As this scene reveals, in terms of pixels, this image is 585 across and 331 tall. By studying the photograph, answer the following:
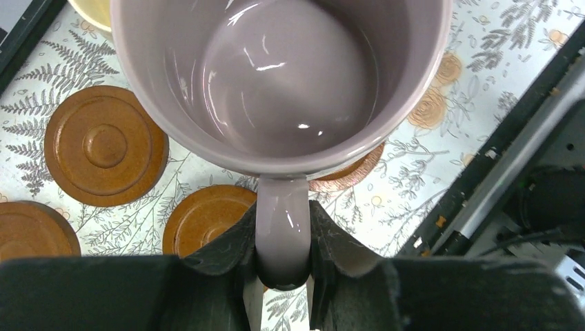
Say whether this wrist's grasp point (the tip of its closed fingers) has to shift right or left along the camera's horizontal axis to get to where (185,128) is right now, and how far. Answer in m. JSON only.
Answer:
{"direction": "left", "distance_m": 0.029}

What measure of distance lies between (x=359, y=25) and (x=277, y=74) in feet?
0.153

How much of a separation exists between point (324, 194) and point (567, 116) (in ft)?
0.755

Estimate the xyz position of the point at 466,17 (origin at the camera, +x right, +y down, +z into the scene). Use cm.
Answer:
(15.9, -13.9, 27.0)

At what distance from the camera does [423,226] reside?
11.05 inches

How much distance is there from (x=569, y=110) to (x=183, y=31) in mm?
329

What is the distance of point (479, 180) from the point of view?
0.937ft

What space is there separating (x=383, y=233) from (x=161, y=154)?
0.703 ft

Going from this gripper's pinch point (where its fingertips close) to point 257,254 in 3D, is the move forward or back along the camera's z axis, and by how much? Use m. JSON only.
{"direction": "back", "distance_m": 0.057}

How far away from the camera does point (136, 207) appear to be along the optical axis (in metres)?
0.273

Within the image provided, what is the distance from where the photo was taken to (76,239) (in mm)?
273

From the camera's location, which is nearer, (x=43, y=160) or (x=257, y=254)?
(x=257, y=254)

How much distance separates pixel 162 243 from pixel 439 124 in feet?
0.891

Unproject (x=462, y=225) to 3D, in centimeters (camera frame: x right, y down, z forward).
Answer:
(15.6, 5.2, 27.2)

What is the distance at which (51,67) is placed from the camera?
0.274 m

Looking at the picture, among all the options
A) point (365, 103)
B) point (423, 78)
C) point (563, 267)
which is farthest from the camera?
point (563, 267)

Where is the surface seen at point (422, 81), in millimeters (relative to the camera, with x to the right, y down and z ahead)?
(34, -23, 78)

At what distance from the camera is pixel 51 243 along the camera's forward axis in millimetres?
266

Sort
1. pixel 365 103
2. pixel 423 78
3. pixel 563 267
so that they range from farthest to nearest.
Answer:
pixel 563 267 > pixel 365 103 > pixel 423 78

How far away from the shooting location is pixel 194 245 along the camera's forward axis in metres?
0.265

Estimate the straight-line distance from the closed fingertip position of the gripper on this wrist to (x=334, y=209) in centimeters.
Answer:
13.0

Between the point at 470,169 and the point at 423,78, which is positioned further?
the point at 470,169

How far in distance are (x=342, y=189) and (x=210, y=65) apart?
166 mm

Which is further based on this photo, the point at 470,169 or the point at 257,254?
the point at 470,169

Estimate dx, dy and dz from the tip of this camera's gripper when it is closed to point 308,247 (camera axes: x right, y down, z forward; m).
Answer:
(0.007, 0.006, -0.056)

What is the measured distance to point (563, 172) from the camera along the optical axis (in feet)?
0.794

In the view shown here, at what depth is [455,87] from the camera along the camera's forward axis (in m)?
0.270
